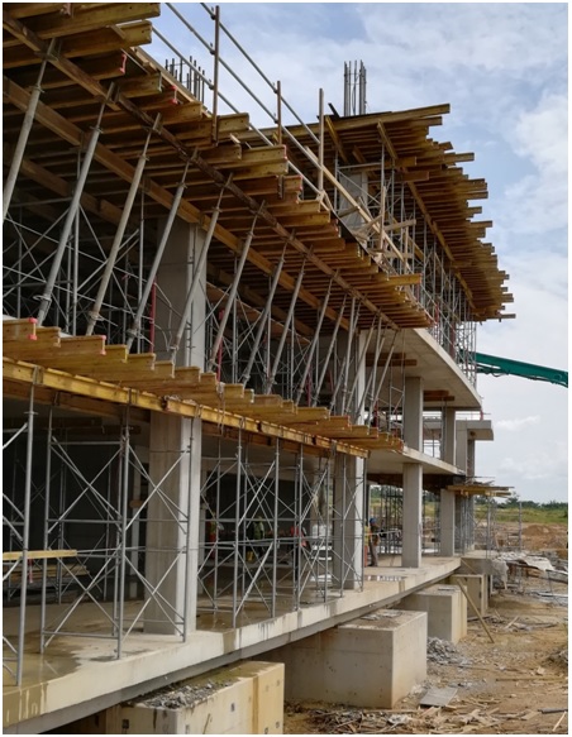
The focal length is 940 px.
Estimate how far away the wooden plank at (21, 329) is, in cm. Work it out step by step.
Edge pixels: (2, 329), (36, 329)
True size ≈ 31.1 cm
Apparent size = 36 − 2 = 34 px
Depth = focal length × true size ÷ apparent size = 940 × 31.1 ÷ 34 = 859.8 cm
